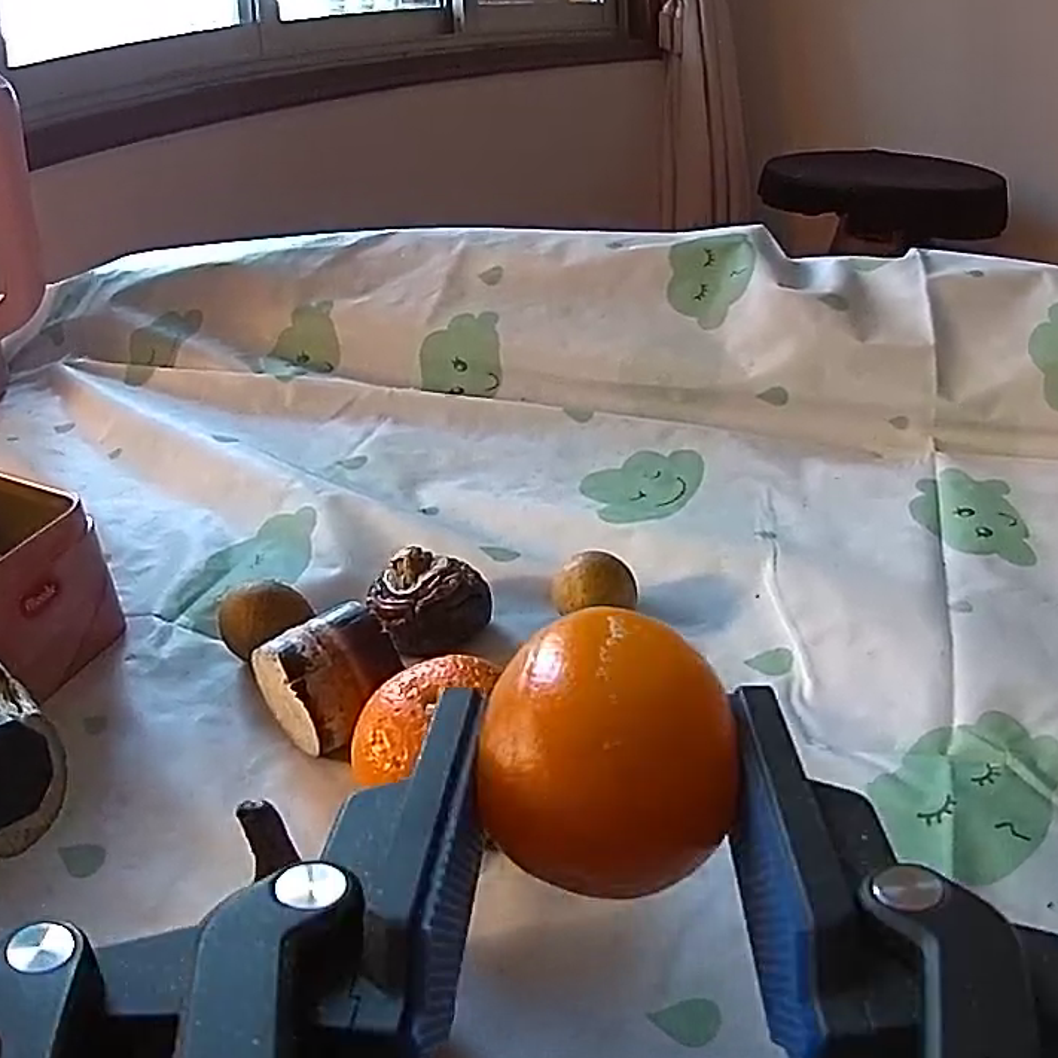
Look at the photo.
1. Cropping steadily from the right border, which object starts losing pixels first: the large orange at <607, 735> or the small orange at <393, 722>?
the large orange
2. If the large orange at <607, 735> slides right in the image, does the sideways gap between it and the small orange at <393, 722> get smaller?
no
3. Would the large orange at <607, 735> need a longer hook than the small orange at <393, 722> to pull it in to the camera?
no
